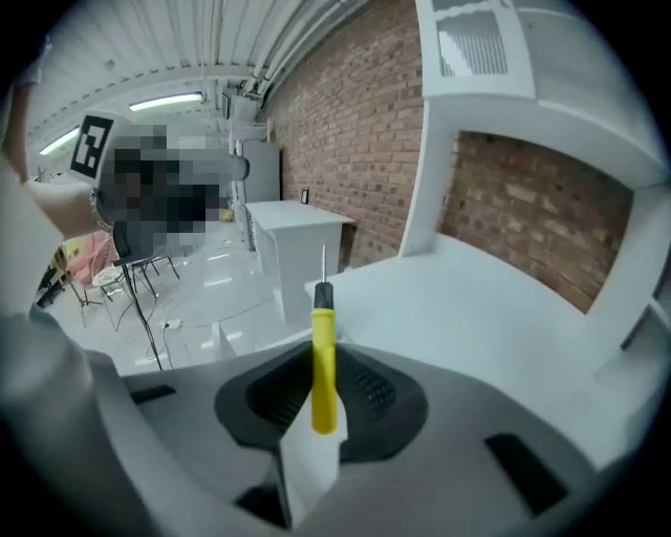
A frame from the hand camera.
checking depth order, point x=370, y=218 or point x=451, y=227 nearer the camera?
Point x=451, y=227 is nearer the lens.
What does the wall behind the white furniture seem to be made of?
It seems to be made of brick.
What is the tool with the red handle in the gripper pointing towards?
The tool's handle is actually yellow and black, not red, and its tip points upward in the picture.
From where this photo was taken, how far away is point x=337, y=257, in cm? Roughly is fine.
Point x=337, y=257 sits about 115 cm away.
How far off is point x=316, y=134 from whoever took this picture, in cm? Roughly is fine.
117 cm, roughly.
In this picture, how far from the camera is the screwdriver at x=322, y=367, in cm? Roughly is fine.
About 10 cm from the camera.
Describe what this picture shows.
A gripper holds a yellow and black screwdriver upright in a bright room with white furniture, a brick wall, a glossy floor and some chairs in the background.
